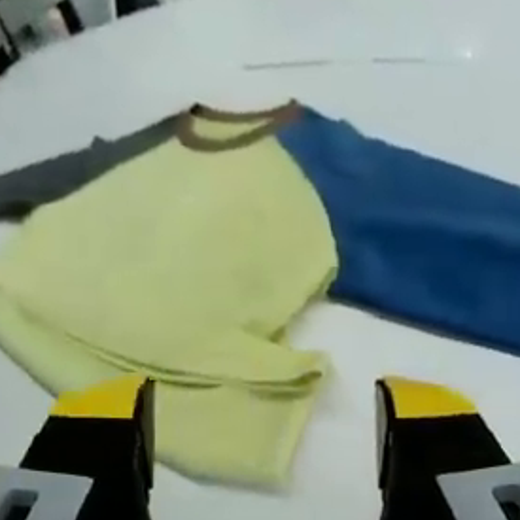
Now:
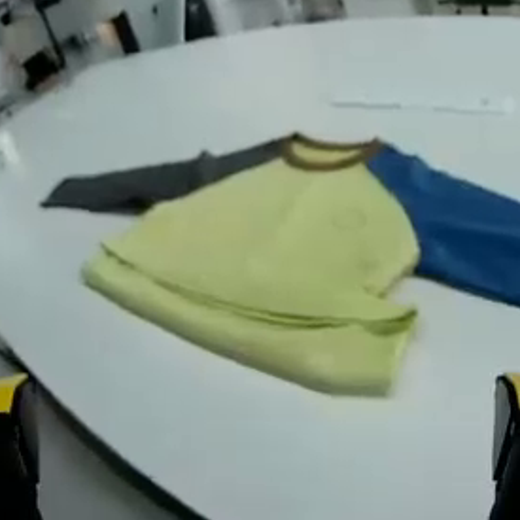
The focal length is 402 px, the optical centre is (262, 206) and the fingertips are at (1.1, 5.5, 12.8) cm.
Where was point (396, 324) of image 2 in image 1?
[291, 388]
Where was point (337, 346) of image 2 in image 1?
[206, 419]
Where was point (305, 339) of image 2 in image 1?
[173, 402]
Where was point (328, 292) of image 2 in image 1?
[202, 329]
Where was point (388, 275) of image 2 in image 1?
[289, 301]
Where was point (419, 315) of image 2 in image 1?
[331, 370]
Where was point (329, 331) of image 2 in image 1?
[201, 393]
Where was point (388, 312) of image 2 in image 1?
[278, 372]
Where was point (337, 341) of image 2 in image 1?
[210, 408]
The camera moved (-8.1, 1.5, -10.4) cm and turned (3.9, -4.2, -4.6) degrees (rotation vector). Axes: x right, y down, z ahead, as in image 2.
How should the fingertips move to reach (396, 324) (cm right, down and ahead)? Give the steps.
In image 1: (291, 388)
Lens distortion: significant, but it mostly cancels in the depth
Corrected for the turn = (291, 388) rotated by (-3.9, 4.2, 4.6) degrees = (306, 427)
Parallax in y = 427 - 324 = 103 px
Pixels from centre = 427 - 206 = 221 px
Depth = (focal length · move down - pixels from centre · move ahead) / parallax = (402 · 1.5 - 221 · (-10.4)) / 103 = (603 - (-2298.4)) / 103 = 2901.4 / 103 = 28.2 cm
Right of the camera ≈ 10.0 cm
Down from the camera ≈ 8.9 cm
From the fingertips = (right, down, depth) - fingertips = (10.0, 8.9, 28.2) - (1.1, 5.5, 12.8) = (8.9, 3.4, 15.4) cm
Would the fingertips close on that exact spot? no
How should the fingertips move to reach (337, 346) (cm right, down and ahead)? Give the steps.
In image 1: (206, 419)
Lens distortion: too large to triangulate
Depth by eye ≈ 28.2 cm
Right of the camera ≈ 5.5 cm
Down from the camera ≈ 10.4 cm
From the fingertips = (right, down, depth) - fingertips = (5.5, 10.4, 28.2) - (1.1, 5.5, 12.8) = (4.4, 4.9, 15.4) cm
Would the fingertips close on that exact spot? no
